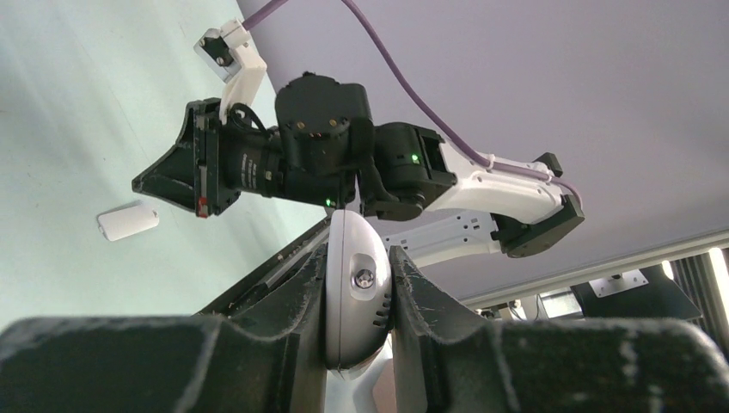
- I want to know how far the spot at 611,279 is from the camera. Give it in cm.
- Around 89.1 centimeters.
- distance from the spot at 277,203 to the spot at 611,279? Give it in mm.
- They're about 809 millimeters apart.
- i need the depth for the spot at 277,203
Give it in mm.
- About 673 millimeters from the camera.
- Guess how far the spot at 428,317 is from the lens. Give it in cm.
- Estimated at 7.9 centimeters.
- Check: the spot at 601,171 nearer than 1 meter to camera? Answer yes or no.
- yes
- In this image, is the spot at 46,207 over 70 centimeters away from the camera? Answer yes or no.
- no
